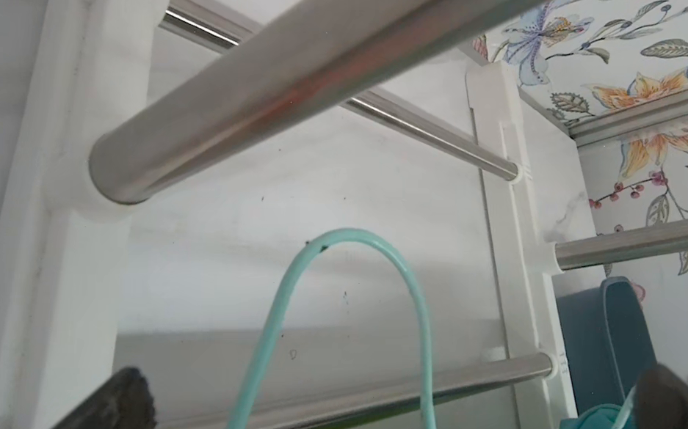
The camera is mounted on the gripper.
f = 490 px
(1) Let me know the depth of point x=416, y=385.
A) 29cm
B) 53cm
Solution: A
(2) camera to point x=149, y=171 longer than camera to point x=621, y=207?
A) No
B) Yes
Solution: A
(3) For this image, determine the depth of point x=440, y=20.
A) 14cm
B) 45cm
C) 8cm
D) 25cm
Solution: C
(4) I want to know how far point x=3, y=214 is from the camera.
A) 18cm
B) 36cm
Solution: A
(5) From the camera, how far is point x=241, y=327?
A) 25cm
B) 6cm
C) 12cm
D) 53cm
Solution: A
(6) At what distance from the camera does point x=99, y=109 appear?
A) 26cm
B) 8cm
C) 17cm
D) 11cm
Solution: C
